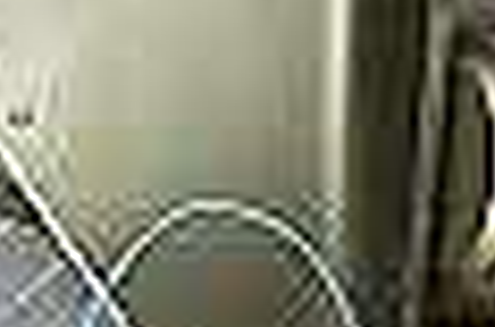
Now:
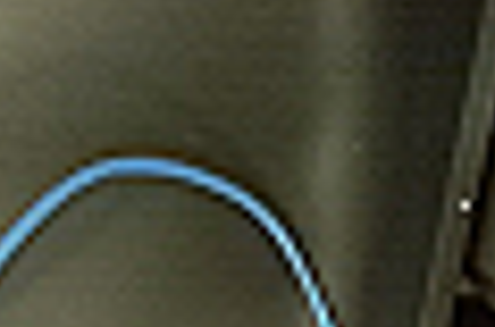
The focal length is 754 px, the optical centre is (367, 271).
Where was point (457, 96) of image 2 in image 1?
[415, 156]
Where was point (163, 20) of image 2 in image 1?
[237, 122]
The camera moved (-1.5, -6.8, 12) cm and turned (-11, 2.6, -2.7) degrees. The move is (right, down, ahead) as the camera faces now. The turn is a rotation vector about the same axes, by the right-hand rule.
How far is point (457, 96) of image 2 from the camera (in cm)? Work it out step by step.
Match in image 1: (415, 156)
Lens distortion: small
With the camera's turn undone = (415, 156) rotated by (11, -2.6, 2.7) degrees = (391, 4)
Parallax in y = 4 - 96 = -92 px
Pixels from centre = 4 - 271 = -267 px
Depth = (focal length * move down - pixels from centre * move ahead) / parallax = (754 * (-6.8) - (-267) * 12) / (-92) = (-5127.2 - (-3204)) / (-92) = -1923.2 / (-92) = 20.9 cm
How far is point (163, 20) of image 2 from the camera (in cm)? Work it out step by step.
Match in image 1: (237, 122)
Lens distortion: small
With the camera's turn undone = (237, 122) rotated by (11, -2.6, 2.7) degrees = (204, -46)
Parallax in y = -46 - 20 = -66 px
Pixels from centre = -46 - 271 = -317 px
Depth = (focal length * move down - pixels from centre * move ahead) / parallax = (754 * (-6.8) - (-317) * 12) / (-66) = (-5127.2 - (-3804)) / (-66) = -1323.2 / (-66) = 20.0 cm
